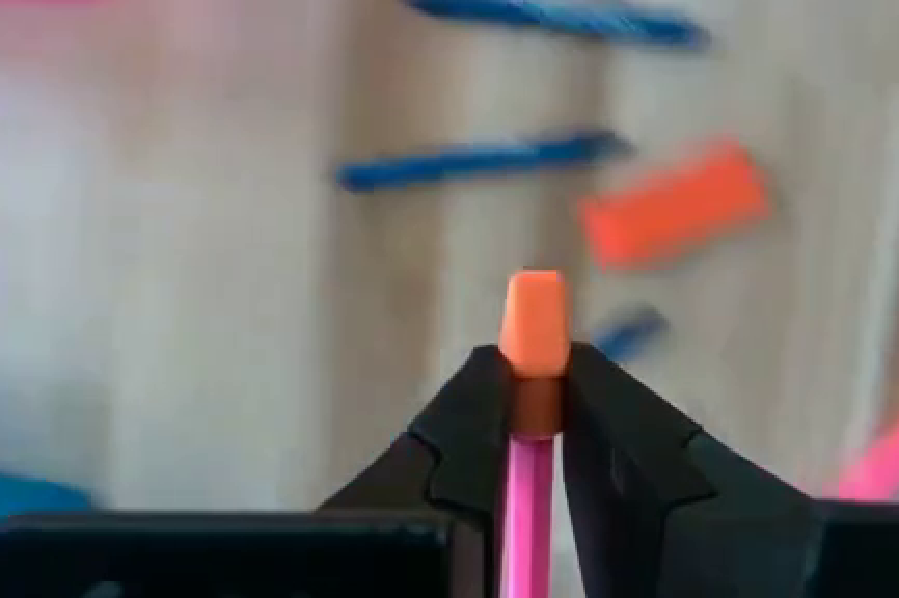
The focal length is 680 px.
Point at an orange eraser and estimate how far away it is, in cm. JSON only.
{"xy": [646, 223], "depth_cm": 20.2}
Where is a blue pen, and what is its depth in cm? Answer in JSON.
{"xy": [605, 19], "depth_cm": 20.0}
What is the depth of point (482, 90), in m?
0.207
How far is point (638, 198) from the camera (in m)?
0.202
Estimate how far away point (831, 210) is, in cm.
19.5
